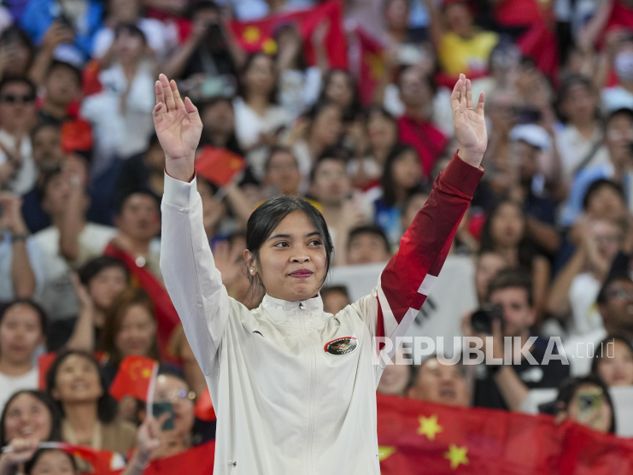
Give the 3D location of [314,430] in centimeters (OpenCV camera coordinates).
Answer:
(0, 55, 528)

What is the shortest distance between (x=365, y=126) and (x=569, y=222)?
7.38ft

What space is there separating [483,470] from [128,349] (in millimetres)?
2590

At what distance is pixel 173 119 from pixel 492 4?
1764 centimetres

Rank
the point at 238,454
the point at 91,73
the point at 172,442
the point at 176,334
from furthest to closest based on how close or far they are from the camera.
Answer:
the point at 91,73 > the point at 176,334 > the point at 172,442 > the point at 238,454

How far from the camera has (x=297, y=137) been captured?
54.3ft

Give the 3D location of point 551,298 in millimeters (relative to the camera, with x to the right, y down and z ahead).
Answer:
(1768, 460, 13781)

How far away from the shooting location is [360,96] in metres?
18.9

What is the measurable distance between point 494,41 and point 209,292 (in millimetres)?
16000

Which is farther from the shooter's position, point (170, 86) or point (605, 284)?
point (605, 284)

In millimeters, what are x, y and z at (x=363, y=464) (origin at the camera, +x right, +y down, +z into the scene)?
(137, 662, 5343)

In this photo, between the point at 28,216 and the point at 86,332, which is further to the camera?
the point at 28,216

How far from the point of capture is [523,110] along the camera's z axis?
17.3 meters

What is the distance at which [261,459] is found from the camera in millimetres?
5180

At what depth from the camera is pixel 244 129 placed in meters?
17.0

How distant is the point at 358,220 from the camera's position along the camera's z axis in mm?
14061

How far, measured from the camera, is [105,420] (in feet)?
33.0

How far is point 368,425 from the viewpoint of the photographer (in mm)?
5480

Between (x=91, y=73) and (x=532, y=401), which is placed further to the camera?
(x=91, y=73)

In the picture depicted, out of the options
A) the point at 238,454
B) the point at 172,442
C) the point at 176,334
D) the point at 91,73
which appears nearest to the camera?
the point at 238,454

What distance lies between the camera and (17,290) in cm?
1225

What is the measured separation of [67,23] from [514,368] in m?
8.43

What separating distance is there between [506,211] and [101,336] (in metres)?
3.97
